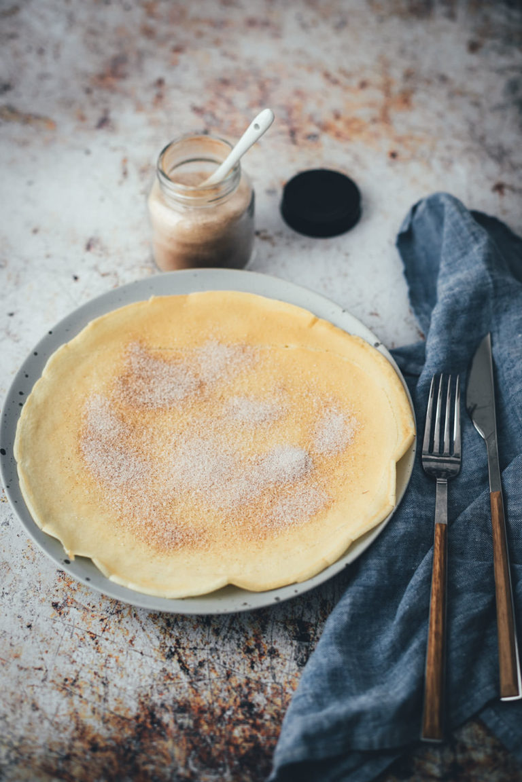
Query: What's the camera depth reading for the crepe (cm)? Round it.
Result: That's 58 centimetres.
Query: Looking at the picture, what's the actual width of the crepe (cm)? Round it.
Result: roughly 24 centimetres
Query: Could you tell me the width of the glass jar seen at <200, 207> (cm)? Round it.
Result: The glass jar seen at <200, 207>: about 7 centimetres.
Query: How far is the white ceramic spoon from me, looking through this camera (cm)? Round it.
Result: I'd estimate 61 centimetres.
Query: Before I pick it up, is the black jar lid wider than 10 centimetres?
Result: no
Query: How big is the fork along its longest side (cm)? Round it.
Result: Looks like 21 centimetres.
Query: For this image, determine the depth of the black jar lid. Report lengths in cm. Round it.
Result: Somewhere near 73 centimetres.
